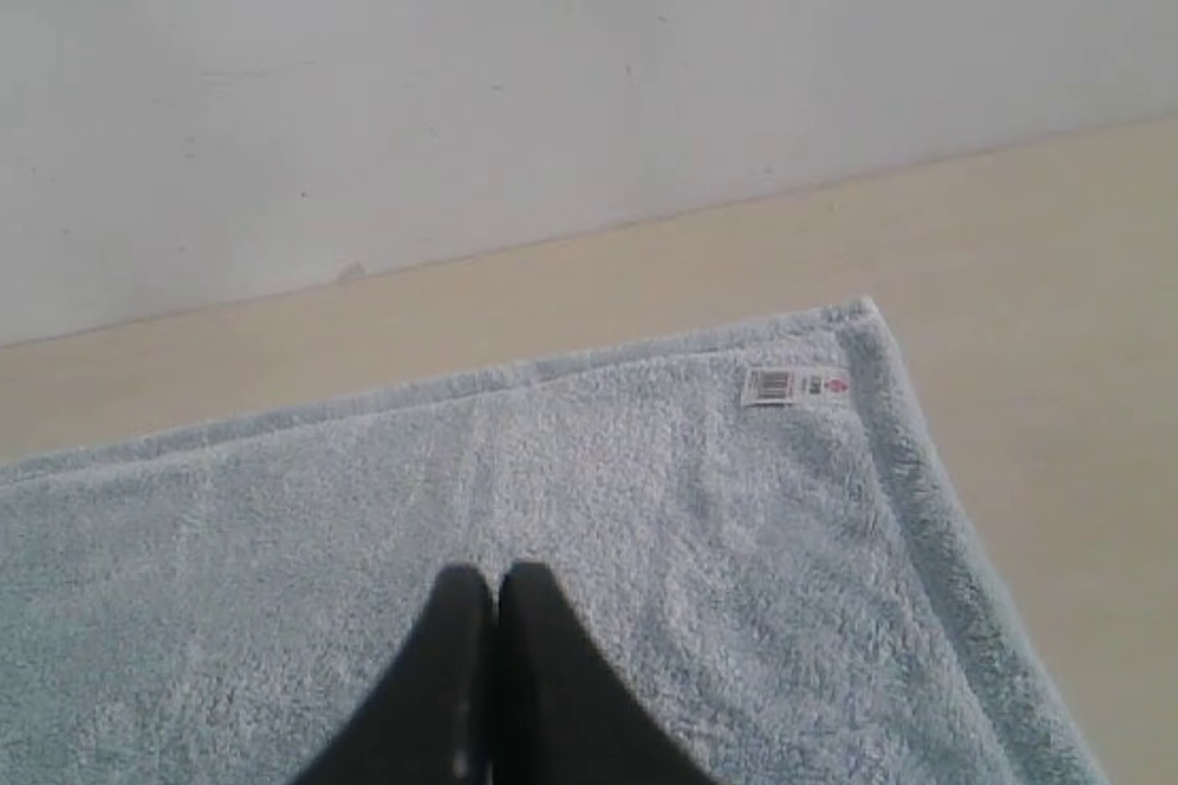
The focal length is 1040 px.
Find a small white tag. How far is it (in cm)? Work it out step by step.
Position in the image: (771, 385)
Edges: (743, 387), (847, 387)
Apparent size = 847 - 743 = 104 px
True size ≈ 4.6 cm
Distance = focal length · true size / apparent size = 1040 · 4.6 / 104 = 46.0 cm
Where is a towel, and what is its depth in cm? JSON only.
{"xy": [92, 650], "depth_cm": 44.8}
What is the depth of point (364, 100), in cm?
66.0
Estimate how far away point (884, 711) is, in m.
0.33
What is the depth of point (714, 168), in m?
0.66
